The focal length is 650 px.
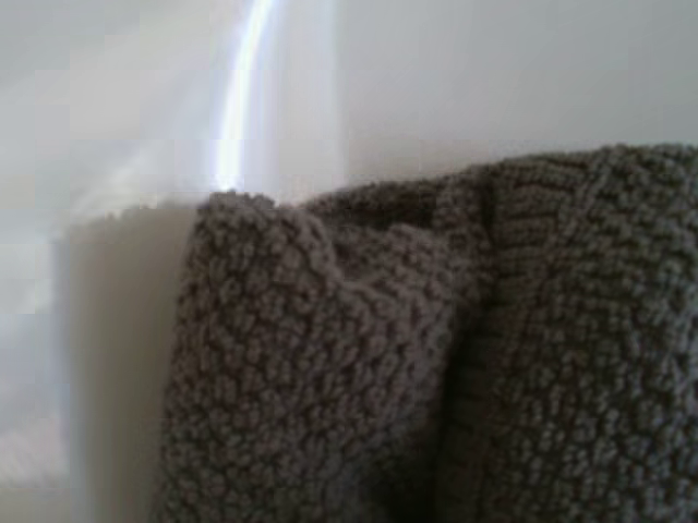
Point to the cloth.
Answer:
(436, 361)

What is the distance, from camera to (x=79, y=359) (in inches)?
5.41

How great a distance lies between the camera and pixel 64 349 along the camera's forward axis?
0.448ft

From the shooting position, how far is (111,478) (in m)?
0.14

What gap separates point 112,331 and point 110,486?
0.03 m

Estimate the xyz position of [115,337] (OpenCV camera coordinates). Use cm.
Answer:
(-5.2, 1.5, 14.0)

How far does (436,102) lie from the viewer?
0.540 feet

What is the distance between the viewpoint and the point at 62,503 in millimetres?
135

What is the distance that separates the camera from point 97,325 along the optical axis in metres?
0.14

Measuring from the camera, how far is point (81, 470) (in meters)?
0.14

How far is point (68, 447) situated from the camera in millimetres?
136

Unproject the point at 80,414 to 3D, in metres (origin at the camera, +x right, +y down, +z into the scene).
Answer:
(-0.058, 0.031, 0.137)
